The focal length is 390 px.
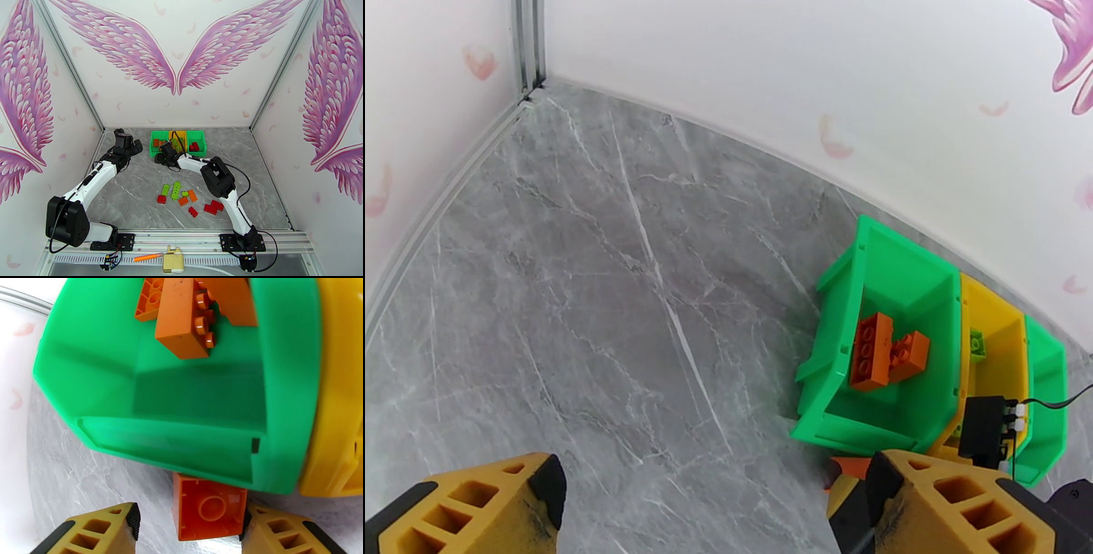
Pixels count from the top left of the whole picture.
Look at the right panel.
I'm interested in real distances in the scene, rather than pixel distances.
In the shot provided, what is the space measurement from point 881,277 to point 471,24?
51.7 centimetres

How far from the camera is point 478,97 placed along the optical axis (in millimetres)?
351

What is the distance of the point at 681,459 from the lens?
10.34 inches

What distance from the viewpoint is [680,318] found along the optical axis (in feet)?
1.017

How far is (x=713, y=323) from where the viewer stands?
0.315m

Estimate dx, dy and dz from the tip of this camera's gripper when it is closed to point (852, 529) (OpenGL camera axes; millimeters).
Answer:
(84, -105, -104)

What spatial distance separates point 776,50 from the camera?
333mm

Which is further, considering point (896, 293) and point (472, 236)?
point (896, 293)

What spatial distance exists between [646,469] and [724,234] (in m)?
0.218

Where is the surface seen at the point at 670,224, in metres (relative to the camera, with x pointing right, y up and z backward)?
(-0.043, 0.060, -0.346)

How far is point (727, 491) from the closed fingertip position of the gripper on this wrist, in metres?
0.199

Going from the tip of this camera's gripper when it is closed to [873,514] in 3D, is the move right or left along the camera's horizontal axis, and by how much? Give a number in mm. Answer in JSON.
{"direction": "right", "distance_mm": 40}

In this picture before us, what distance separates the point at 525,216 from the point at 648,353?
172 mm

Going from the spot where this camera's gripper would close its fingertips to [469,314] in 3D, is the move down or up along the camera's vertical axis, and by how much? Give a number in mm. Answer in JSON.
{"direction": "up", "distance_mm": 27}

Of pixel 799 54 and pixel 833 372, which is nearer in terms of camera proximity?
pixel 833 372

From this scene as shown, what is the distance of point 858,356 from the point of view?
0.323 m

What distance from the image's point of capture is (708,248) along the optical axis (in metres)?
0.344

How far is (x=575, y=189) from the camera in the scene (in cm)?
33.9

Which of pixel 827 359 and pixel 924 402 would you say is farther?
pixel 924 402

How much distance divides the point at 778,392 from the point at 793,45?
1.094ft

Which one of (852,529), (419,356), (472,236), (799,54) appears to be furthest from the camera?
(799,54)

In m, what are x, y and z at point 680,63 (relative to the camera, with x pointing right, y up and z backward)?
(-0.043, 0.257, -0.376)

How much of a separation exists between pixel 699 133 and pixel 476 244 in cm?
26.7

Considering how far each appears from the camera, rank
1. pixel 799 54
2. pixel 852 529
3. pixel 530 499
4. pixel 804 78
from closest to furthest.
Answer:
pixel 530 499 → pixel 852 529 → pixel 799 54 → pixel 804 78

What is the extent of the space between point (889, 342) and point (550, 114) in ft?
1.408

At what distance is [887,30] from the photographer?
27.0 cm

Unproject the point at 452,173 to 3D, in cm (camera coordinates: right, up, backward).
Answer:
(-30.7, 13.2, -34.0)
